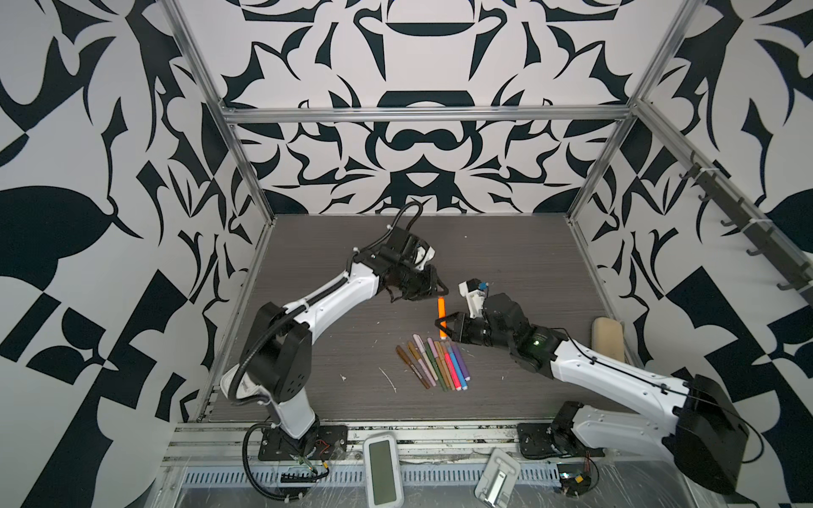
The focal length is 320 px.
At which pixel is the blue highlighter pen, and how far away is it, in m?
(464, 387), 0.824 m
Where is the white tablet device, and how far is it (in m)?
(383, 464), 0.687 m
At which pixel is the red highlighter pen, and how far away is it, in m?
(445, 352), 0.882 m
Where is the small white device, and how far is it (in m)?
(496, 483), 0.683 m
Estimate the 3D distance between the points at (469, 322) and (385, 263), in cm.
23.6
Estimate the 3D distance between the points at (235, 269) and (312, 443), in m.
0.63
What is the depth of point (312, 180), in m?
1.15
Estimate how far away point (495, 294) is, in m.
0.64
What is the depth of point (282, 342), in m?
0.45
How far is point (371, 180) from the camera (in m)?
1.15
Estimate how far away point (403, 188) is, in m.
1.18
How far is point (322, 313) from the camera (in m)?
0.50
